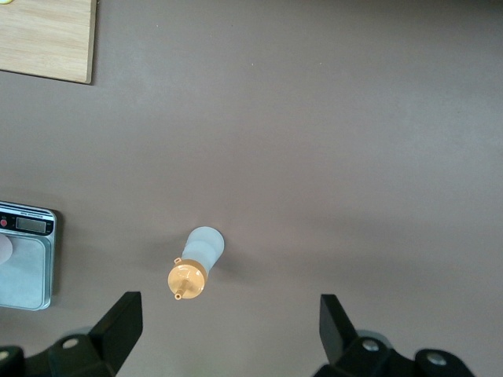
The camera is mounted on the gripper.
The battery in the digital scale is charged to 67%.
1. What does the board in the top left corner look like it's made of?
Light-coloured wood.
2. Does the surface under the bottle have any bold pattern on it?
No, it is a plain, fairly smooth grey surface.
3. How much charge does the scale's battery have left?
67%
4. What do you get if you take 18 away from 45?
Taking 18 away from 45 leaves 27.
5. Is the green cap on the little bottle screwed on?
The cap is orange, not green.
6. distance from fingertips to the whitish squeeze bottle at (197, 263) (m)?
0.292 m
